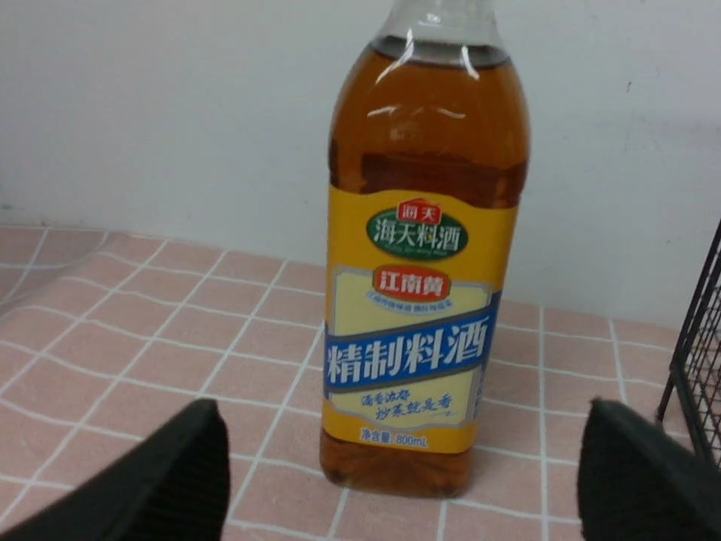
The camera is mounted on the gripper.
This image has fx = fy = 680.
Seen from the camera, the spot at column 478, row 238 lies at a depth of 24.7 centimetres.
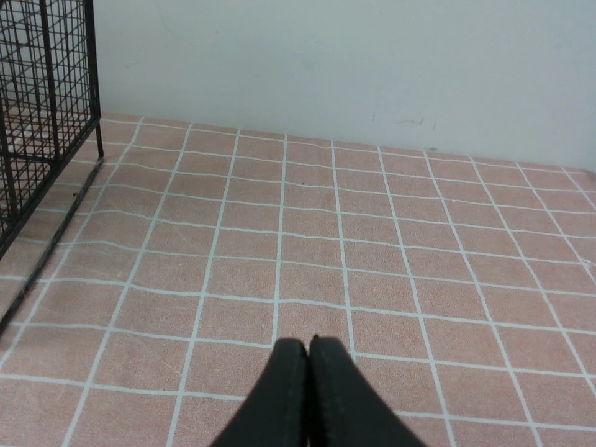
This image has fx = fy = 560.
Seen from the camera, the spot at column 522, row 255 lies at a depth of 45.8 centimetres.
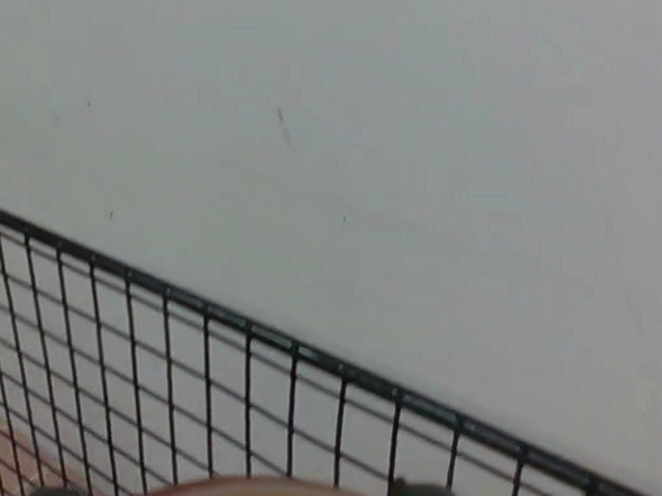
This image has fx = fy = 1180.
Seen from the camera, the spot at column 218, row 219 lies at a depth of 42.8 centimetres.
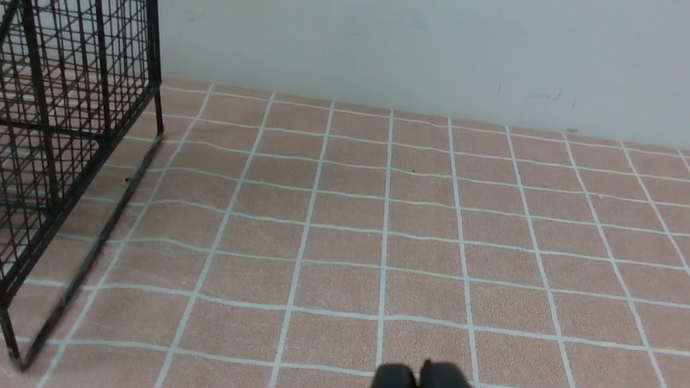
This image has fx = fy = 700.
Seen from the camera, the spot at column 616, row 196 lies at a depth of 50.9 centimetres.
